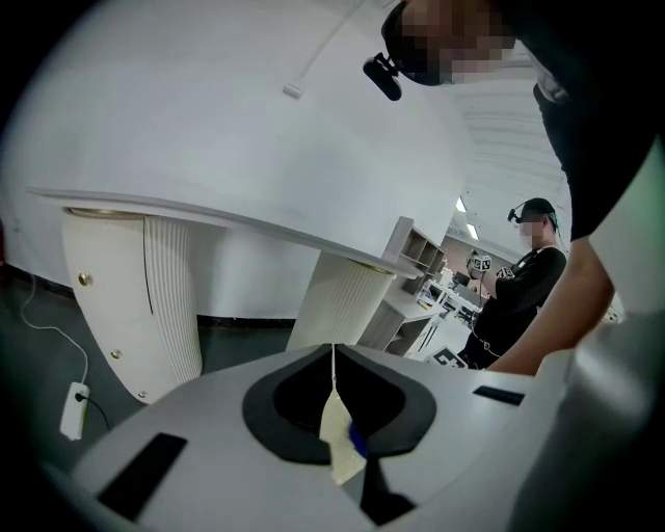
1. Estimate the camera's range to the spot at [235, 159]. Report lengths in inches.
About 20.9 inches.
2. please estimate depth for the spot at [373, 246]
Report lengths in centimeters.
About 113.3 centimeters.
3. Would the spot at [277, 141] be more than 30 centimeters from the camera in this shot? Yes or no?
Yes.
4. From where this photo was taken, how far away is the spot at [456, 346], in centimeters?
About 260.0 centimeters.
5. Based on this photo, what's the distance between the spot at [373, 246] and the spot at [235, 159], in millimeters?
About 987 millimeters.
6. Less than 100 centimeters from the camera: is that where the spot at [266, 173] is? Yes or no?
Yes.
